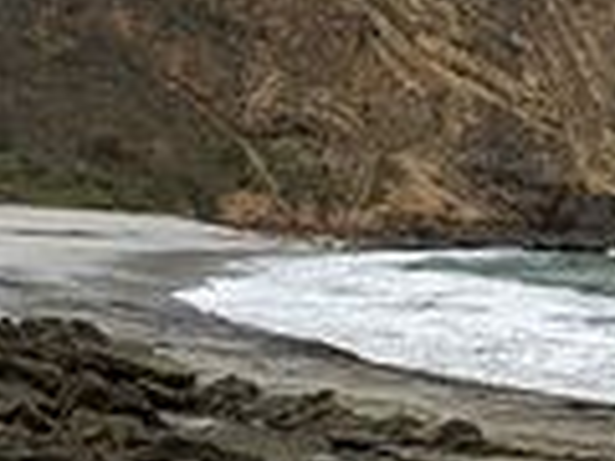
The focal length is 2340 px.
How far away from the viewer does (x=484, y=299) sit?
4163cm

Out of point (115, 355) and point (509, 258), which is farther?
point (509, 258)

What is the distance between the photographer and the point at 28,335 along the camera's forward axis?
23771 mm

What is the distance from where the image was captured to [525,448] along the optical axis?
59.0 ft

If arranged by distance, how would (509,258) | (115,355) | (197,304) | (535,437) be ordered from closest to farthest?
(535,437)
(115,355)
(197,304)
(509,258)

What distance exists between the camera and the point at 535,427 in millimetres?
19905

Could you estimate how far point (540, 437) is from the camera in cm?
1903

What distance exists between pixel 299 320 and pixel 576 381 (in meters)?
9.60

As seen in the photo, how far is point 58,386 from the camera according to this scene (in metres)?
19.2

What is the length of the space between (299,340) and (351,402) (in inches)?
341

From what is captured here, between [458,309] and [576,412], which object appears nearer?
[576,412]

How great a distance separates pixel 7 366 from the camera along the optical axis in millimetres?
20249

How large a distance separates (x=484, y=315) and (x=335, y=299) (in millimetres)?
4334

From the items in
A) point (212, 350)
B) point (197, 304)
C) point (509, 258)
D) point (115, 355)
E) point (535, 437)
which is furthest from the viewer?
point (509, 258)

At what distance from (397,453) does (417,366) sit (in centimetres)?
947

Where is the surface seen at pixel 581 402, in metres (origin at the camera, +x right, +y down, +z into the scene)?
(2.66, 1.67, 22.57)

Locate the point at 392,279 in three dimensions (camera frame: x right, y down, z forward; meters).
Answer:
(1.82, 1.04, 50.01)

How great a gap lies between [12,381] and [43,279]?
2295cm

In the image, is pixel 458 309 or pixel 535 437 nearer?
pixel 535 437

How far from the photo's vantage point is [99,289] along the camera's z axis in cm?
3990

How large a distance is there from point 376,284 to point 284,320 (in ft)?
41.3

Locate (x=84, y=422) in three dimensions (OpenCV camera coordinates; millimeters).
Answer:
(-1546, 1350, 16703)

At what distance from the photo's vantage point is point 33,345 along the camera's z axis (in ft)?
73.0
